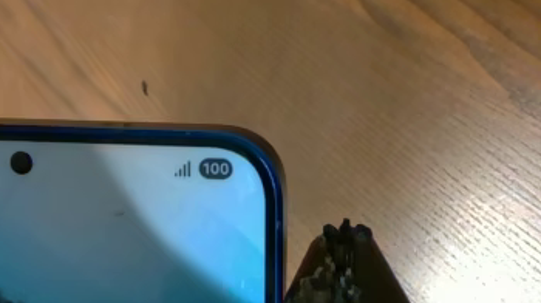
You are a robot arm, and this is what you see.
(1) Work out how far left or right the phone at pixel 110,220 is from the claw.
[A] right: 0.03 m [B] left: 0.03 m
Solution: B
(2) Which vertical adjustment, up or down in the camera picture, aims the jaws straight at the phone at pixel 110,220?
[A] up [B] down
Solution: A
